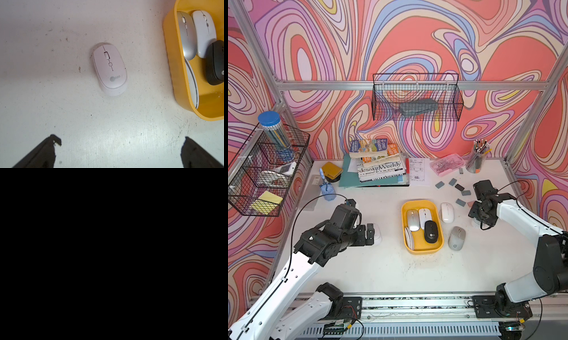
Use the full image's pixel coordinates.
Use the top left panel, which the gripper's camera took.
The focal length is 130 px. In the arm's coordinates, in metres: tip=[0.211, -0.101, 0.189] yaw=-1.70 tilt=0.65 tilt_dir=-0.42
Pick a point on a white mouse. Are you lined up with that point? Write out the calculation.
White mouse: at (109, 69)
Spot straight below the gripper: (98, 111)
Error right in the image ≈ 0.017 m
Error up in the image ≈ 0.077 m
Image right, in the arm's axes = (cos(yaw), sin(yaw)) = (cos(-1.70), sin(-1.70)) = (-0.129, -0.992)
Image up, in the arm's axes = (-sin(yaw), cos(yaw)) = (0.992, -0.129)
Move = error right * image right + error up * image up = 0.017 * (-0.129, -0.992) + 0.077 * (0.992, -0.129) = (0.074, -0.027) m
New position = tip + move = (0.211, -0.101) + (0.074, -0.027) = (0.285, -0.128) m
Length of the move = sqrt(0.074^2 + (-0.027)^2) = 0.079 m
Lined up (within 0.02 m)? 0.079 >= 0.02, so no
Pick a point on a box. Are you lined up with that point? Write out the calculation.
Box: at (215, 116)
Spot straight below the gripper: (98, 111)
Error right in the image ≈ 0.217 m
Error up in the image ≈ -0.008 m
Image right, in the arm's axes = (cos(yaw), sin(yaw)) = (cos(-1.70), sin(-1.70)) = (-0.129, -0.992)
Image up, in the arm's axes = (-sin(yaw), cos(yaw)) = (0.992, -0.129)
Move = error right * image right + error up * image up = 0.217 * (-0.129, -0.992) + (-0.008) * (0.992, -0.129) = (-0.036, -0.214) m
New position = tip + move = (0.211, -0.101) + (-0.036, -0.214) = (0.175, -0.315) m
Length of the move = sqrt((-0.036)^2 + (-0.214)^2) = 0.217 m
Lined up (within 0.02 m)? 0.217 >= 0.02, so no
